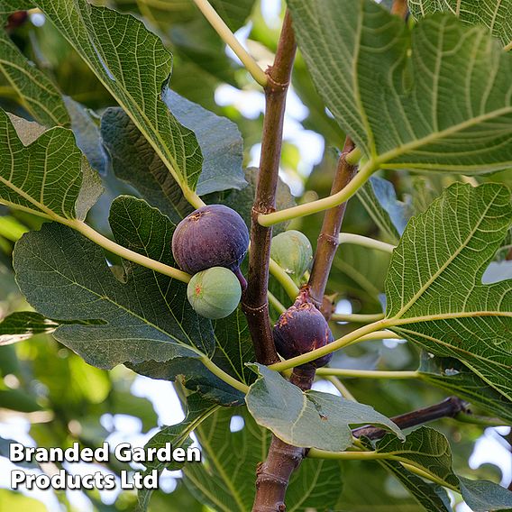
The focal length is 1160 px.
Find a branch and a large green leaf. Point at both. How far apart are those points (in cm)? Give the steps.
Branch: at (302, 376), depth: about 76.6 cm
Large green leaf: at (111, 299), depth: about 77.8 cm
Gap across the image: about 13.8 cm
Depth gap = 77.8 - 76.6 = 1.2 cm
Total distance = sqrt(gap across the image^2 + depth gap^2) = sqrt(13.8^2 + 1.2^2) = 13.9 cm
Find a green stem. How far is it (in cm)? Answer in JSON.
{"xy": [125, 251], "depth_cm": 75.3}
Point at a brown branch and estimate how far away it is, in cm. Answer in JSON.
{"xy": [269, 197], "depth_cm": 71.1}
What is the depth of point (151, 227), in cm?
76.9
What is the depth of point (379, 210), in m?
0.982
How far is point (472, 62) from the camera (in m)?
0.621
